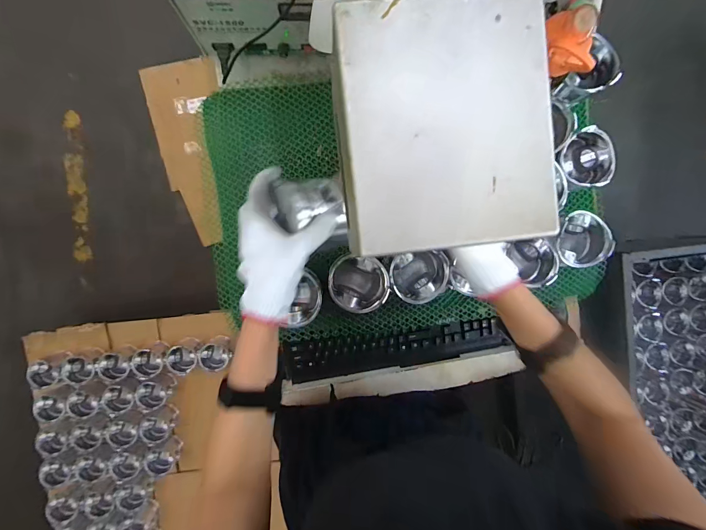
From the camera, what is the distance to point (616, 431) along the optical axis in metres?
0.34

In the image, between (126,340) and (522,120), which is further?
(126,340)

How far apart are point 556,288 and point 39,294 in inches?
67.46

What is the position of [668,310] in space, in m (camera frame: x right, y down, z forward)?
(1.055, 0.153, 1.133)

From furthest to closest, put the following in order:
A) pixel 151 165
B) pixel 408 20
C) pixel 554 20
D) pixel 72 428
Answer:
1. pixel 151 165
2. pixel 72 428
3. pixel 554 20
4. pixel 408 20

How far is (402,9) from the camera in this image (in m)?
0.15

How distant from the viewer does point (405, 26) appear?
147 mm

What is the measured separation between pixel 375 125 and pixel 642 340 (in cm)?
139.6

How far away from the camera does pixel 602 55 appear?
21.31 inches

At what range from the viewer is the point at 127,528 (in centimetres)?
105.8

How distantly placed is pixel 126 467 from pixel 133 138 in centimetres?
119.0

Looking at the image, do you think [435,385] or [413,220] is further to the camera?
[435,385]

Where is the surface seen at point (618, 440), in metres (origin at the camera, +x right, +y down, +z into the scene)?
(0.264, 0.175, 0.337)

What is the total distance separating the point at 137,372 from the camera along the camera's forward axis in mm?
1057

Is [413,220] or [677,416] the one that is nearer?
[413,220]

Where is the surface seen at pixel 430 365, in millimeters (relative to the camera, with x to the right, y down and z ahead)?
(165, 214, 719)

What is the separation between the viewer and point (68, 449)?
3.445 ft

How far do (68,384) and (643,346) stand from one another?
183.2 centimetres

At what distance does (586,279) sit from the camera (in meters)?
0.64

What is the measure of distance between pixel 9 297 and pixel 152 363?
69.5cm

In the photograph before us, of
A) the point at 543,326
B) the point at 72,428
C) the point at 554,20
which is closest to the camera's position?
the point at 543,326

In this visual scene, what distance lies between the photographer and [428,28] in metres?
0.15

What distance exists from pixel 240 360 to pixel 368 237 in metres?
0.26
